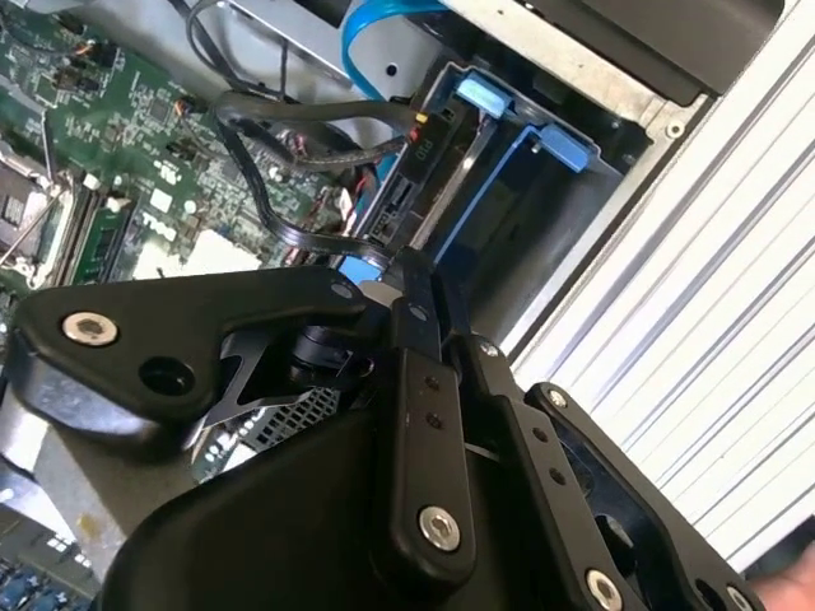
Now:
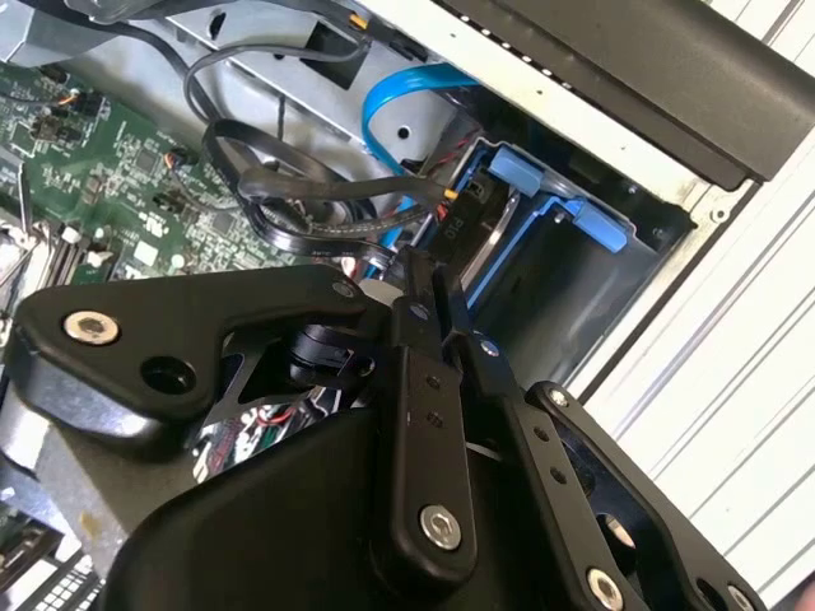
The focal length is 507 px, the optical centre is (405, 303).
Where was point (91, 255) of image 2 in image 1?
[110, 200]
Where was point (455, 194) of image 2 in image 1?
[425, 117]
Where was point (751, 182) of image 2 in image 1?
[705, 97]
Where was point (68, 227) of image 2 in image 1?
[89, 174]
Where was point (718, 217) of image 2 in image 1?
[673, 132]
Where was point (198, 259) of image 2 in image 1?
[209, 205]
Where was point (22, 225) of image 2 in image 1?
[47, 174]
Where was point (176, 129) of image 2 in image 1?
[186, 78]
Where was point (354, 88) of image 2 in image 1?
[342, 24]
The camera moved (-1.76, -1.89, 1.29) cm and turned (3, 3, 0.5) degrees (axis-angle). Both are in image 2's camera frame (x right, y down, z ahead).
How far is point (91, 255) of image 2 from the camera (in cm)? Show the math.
In image 1: (110, 200)
Lens distortion: small
Without the rotation = (110, 200) rotated by (-3, -3, -0.5) degrees = (75, 227)
Shift in y = 227 - 255 = -28 px
Pixels from centre = 227 - 303 = -76 px
Depth = (focal length × move down - pixels from centre × move ahead) / shift = (507 × (-1.89) - (-76) × 1.29) / (-28) = (-958.23 - (-98.04)) / (-28) = -860.19 / (-28) = 30.7 cm
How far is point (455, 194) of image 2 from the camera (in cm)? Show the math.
In image 1: (425, 117)
Lens distortion: small
Without the rotation = (425, 117) rotated by (-3, -3, -0.5) degrees = (397, 147)
Shift in x = 397 - 455 = -58 px
Pixels from centre = 397 - 405 = -8 px
Depth = (focal length × move right - pixels from centre × move ahead) / shift = (507 × (-1.76) - (-8) × 1.29) / (-58) = (-892.32 - (-10.32)) / (-58) = -882 / (-58) = 15.2 cm
